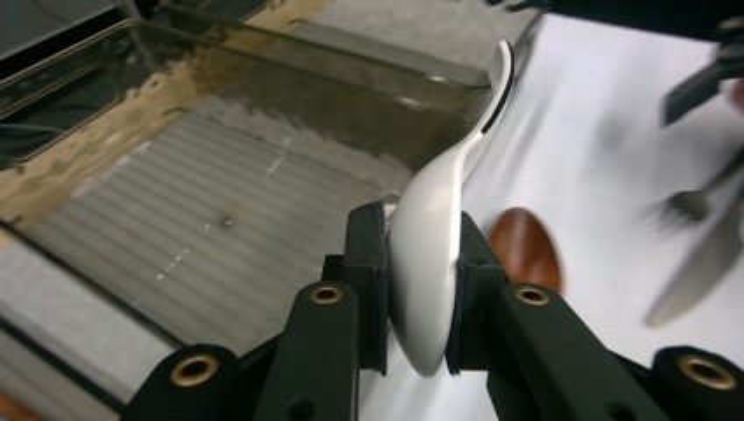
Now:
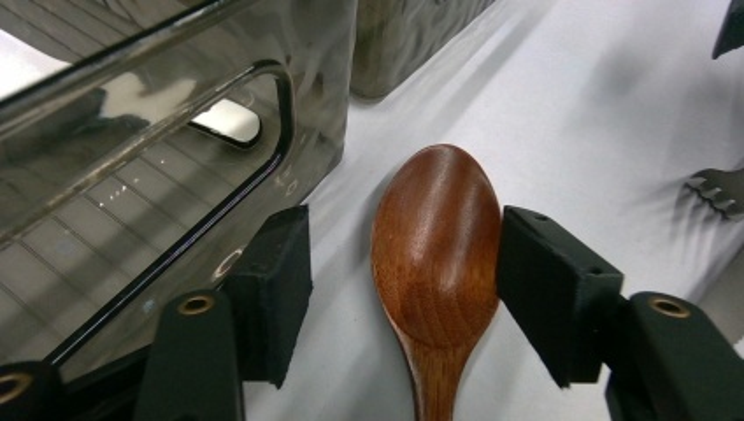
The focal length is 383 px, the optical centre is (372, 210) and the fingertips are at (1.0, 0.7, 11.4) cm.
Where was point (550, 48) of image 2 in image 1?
[560, 123]
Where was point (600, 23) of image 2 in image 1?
[591, 98]
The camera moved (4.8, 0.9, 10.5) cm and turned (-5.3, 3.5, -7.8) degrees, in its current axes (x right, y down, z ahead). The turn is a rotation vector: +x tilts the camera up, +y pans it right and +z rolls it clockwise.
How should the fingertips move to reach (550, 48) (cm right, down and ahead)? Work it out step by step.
Same point in image 1: (560, 123)
Lens distortion: small
Without the rotation = (560, 123) rotated by (5.3, -3.5, 7.8) degrees = (548, 113)
Shift in y = 113 − 48 = 65 px
Pixels from centre = 113 − 210 = -97 px
Depth = (focal length × move down − pixels from centre × move ahead) / shift = (383 × 0.9 − (-97) × 10.5) / 65 = (344.7 − (-1018.5)) / 65 = 1363.2 / 65 = 21.0 cm
Right of the camera ≈ 9.8 cm
Down from the camera ≈ -9.0 cm
From the fingertips = (right, down, depth) − fingertips = (9.8, -9.0, 21.0) − (1.0, 0.7, 11.4) = (8.8, -9.7, 9.6) cm
Between the fingers? no
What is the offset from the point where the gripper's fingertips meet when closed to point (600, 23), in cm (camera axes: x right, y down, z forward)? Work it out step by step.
Same point in image 1: (591, 98)
Lens distortion: small
Without the rotation = (591, 98) rotated by (5.3, -3.5, 7.8) degrees = (582, 92)
Shift in y = 92 − 23 = 69 px
Pixels from centre = 92 − 210 = -118 px
Depth = (focal length × move down − pixels from centre × move ahead) / shift = (383 × 0.9 − (-118) × 10.5) / 69 = (344.7 − (-1239)) / 69 = 1583.7 / 69 = 23.0 cm
Right of the camera ≈ 14.0 cm
Down from the camera ≈ -11.4 cm
From the fingertips = (right, down, depth) − fingertips = (14.0, -11.4, 23.0) − (1.0, 0.7, 11.4) = (13.0, -12.1, 11.6) cm
Between the fingers? no
